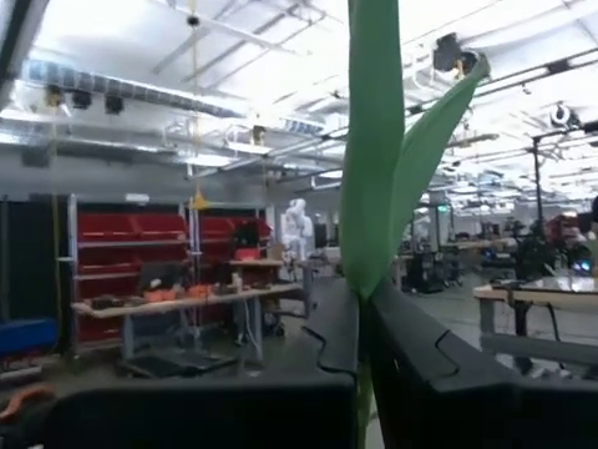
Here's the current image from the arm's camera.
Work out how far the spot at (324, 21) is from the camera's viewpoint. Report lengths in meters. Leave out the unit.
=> 3.47
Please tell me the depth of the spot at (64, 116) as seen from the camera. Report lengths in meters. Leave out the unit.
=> 4.43
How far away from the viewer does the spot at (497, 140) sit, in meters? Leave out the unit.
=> 4.58
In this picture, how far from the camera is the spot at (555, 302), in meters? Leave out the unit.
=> 2.07
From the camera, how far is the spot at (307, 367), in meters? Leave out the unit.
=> 0.06
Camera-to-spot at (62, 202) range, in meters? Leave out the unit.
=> 4.06
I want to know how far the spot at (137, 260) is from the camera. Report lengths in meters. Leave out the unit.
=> 4.16
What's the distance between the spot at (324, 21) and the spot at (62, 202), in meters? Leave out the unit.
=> 3.02
